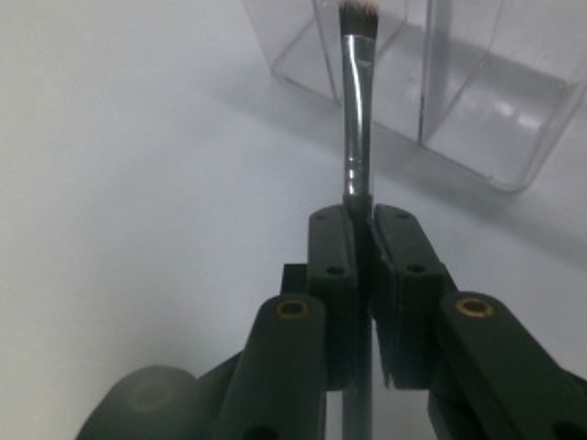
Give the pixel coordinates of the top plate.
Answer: Not in view
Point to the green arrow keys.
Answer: Green arrow keys not found
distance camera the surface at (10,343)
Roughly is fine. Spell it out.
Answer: Seventeen centimetres
